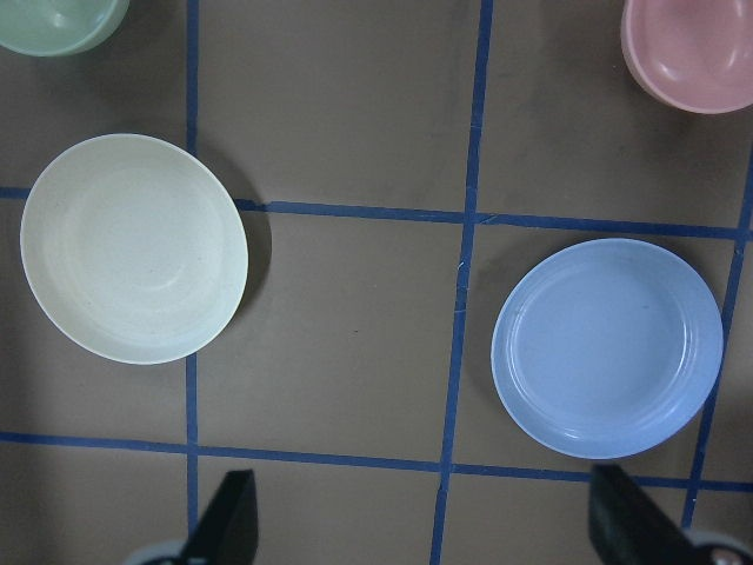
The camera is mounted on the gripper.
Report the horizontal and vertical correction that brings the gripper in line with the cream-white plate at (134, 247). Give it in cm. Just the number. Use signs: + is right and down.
-23.3, -5.2

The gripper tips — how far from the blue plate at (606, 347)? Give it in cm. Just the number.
39.3

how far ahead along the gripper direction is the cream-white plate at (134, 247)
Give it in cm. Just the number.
34.0

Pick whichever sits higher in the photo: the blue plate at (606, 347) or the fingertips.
the blue plate at (606, 347)

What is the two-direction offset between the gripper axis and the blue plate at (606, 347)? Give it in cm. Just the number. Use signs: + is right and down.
19.5, 3.9

